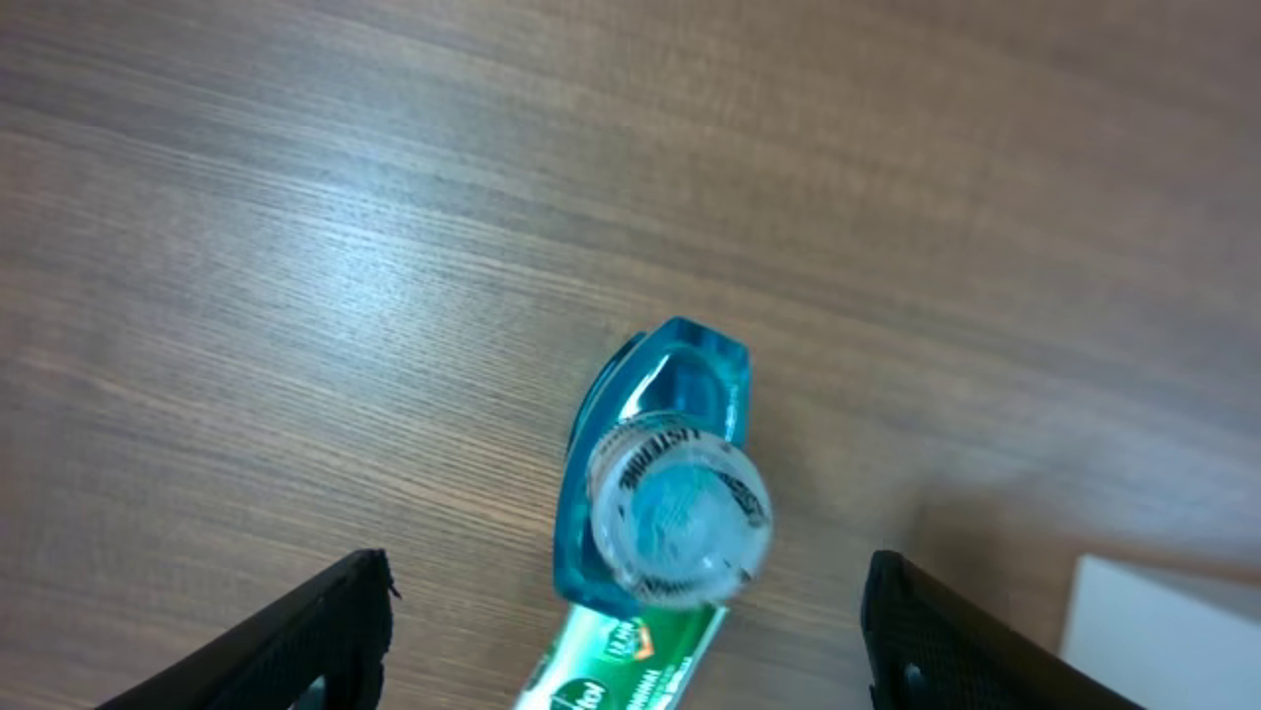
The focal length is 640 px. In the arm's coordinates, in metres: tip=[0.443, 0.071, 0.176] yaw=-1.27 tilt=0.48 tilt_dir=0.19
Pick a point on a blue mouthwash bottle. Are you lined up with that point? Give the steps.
Blue mouthwash bottle: at (663, 511)
Going straight down, the gripper lands at: (617, 542)
Gap right in the picture ~ 0.008 m
Gap up in the picture ~ 0.006 m
Picture right, in the arm's axes = (cos(yaw), sin(yaw)) = (cos(-1.27), sin(-1.27)) = (0.296, -0.955)
Picture up, in the arm's axes = (-sin(yaw), cos(yaw)) = (0.955, 0.296)
Move = gap right * picture right + gap up * picture up = 0.008 * (0.296, -0.955) + 0.006 * (0.955, 0.296) = (0.008, -0.006) m
Goal = tip + move = (0.443, 0.071) + (0.008, -0.006) = (0.451, 0.065) m
Distance to move = sqrt(0.008**2 + (-0.006)**2) = 0.010 m
Lined up (within 0.02 m)? 0.010 < 0.02, so yes
